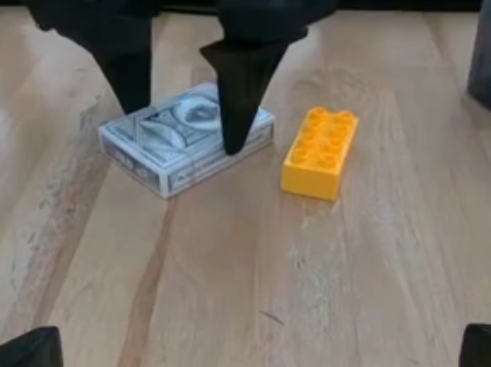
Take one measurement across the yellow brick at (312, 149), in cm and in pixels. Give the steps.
Actual size ~ 3.2 cm
Opposite edges: (292, 144), (347, 159)
Size in the image = sqrt((347 - 292)**2 + (159 - 144)**2) = 57 px
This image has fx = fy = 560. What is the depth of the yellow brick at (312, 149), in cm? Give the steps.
Depth = focal length * actual size / size in the image = 560 * 3.2 / 57 = 31.4 cm
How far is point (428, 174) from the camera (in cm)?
33.2
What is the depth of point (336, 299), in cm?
26.3
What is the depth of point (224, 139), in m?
0.319
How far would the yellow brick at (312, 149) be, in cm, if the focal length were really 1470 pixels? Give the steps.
Depth = focal length * actual size / size in the image = 1470 * 3.2 / 57 = 82.5 cm
